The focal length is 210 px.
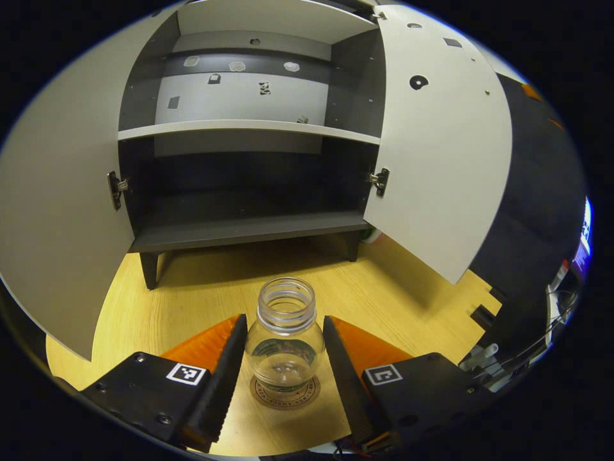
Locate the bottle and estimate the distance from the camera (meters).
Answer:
[286,339], 0.112 meters

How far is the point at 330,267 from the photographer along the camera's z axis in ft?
1.393

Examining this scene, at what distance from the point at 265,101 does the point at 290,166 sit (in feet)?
0.733

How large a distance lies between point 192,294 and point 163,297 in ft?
0.193

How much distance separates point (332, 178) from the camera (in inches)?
19.97

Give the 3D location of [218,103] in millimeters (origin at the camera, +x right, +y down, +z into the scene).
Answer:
(-213, -370, 388)

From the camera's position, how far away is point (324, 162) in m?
0.537

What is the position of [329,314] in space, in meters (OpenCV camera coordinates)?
(0.041, 0.158, 0.314)

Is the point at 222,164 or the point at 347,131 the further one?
the point at 222,164

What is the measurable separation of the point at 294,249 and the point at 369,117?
379 millimetres

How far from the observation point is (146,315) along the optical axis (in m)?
0.239

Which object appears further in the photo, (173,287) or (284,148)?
(284,148)

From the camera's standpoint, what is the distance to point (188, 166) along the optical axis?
0.424m

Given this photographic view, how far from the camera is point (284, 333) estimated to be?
0.364ft

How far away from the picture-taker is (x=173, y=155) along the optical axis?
1.298 feet

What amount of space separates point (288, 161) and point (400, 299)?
469 millimetres

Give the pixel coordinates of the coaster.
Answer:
(288, 399)

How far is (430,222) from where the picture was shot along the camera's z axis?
0.262 metres

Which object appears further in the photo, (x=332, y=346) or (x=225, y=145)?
(x=225, y=145)
